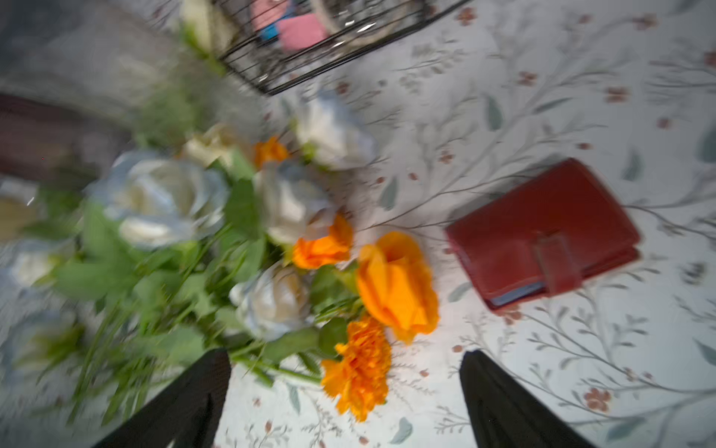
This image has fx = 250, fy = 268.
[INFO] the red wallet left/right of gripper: right
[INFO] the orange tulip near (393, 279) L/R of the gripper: right
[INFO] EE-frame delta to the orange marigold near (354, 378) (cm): right by 0.5, down by 10.7, forward by 6.3
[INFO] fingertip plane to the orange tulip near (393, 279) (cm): 8.2
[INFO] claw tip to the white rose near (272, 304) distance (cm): 12.7
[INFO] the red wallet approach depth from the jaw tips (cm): 9.8
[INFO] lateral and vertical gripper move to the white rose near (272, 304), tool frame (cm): left by 6.2, down by 6.1
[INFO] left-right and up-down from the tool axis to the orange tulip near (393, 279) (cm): right by 3.2, down by 2.9
